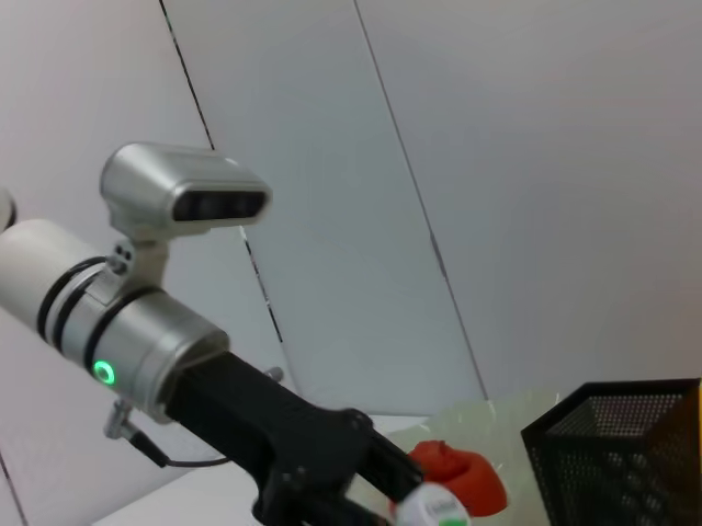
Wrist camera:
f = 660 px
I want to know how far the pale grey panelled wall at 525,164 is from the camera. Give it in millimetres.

587 millimetres

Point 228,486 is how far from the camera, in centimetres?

81 centimetres

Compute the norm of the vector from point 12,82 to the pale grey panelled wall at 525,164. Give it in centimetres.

67 centimetres

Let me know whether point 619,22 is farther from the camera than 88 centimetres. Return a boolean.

False

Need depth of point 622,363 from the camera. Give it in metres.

0.57 metres

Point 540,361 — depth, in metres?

0.64 metres

